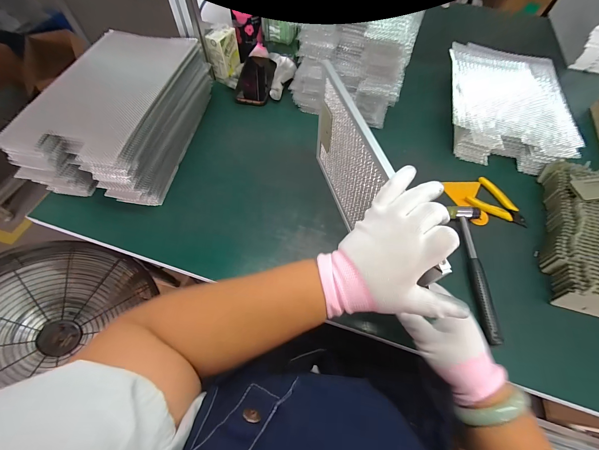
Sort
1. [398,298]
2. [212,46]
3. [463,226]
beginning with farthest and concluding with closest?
[212,46], [463,226], [398,298]

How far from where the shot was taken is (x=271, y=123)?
2.127ft

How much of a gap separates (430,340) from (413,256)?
0.131 m

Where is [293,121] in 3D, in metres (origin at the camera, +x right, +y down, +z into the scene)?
(-0.015, -0.256, 0.646)

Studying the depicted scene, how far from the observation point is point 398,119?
63.0 cm

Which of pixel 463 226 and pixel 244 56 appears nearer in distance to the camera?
pixel 463 226

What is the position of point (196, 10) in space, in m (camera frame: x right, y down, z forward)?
(-0.225, -0.470, 0.574)

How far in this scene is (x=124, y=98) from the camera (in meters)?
0.648

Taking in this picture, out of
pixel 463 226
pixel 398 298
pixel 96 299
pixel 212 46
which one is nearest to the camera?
pixel 398 298

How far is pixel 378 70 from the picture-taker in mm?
498

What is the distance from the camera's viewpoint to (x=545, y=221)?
505 mm

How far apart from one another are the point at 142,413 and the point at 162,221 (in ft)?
1.260

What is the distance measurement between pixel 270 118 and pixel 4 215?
1.649 metres

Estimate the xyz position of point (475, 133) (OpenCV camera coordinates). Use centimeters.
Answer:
(35.3, -18.3, 52.2)

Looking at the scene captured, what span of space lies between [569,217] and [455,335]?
0.370 meters

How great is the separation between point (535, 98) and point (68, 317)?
1.217m

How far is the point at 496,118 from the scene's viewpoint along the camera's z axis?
54.4 cm

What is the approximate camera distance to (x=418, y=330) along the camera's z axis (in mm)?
306

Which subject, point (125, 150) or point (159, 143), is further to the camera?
point (159, 143)

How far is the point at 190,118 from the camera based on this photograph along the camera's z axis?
572 mm

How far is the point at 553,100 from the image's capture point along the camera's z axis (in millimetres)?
582

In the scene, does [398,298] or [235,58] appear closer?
[398,298]

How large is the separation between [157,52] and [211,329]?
0.764 metres
